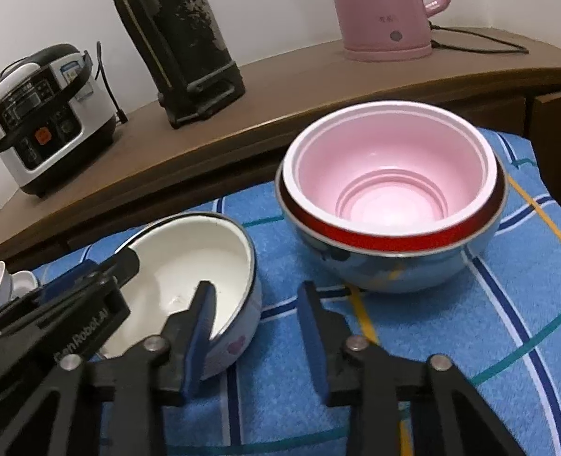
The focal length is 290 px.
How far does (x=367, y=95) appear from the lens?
246 millimetres

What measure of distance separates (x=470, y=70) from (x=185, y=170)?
34.9cm

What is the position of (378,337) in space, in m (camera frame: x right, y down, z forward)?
(0.051, 0.057, 0.134)

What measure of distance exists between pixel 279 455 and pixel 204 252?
0.13m

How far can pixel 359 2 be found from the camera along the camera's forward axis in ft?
0.93

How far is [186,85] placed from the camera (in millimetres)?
284

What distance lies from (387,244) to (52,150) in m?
0.41

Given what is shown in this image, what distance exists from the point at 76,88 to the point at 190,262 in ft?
1.06

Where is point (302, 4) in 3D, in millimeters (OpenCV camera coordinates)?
(60, -476, 475)

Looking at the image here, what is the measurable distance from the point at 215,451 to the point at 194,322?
0.09 metres

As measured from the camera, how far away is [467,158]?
5.38 inches

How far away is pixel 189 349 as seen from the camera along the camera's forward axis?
7.3 cm

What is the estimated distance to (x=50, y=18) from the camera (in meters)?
0.35

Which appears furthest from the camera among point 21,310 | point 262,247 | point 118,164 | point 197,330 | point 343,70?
point 343,70

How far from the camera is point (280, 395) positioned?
125 millimetres

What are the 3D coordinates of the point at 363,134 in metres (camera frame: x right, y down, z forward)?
(0.058, -0.063, 0.183)

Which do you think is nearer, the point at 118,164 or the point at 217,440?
the point at 217,440

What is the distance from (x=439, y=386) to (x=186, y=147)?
271 millimetres

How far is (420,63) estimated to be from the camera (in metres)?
0.29

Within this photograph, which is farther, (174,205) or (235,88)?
(235,88)

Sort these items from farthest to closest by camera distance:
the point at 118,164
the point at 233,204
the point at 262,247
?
the point at 118,164
the point at 233,204
the point at 262,247

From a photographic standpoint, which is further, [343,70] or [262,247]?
[343,70]

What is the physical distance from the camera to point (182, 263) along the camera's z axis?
181 millimetres
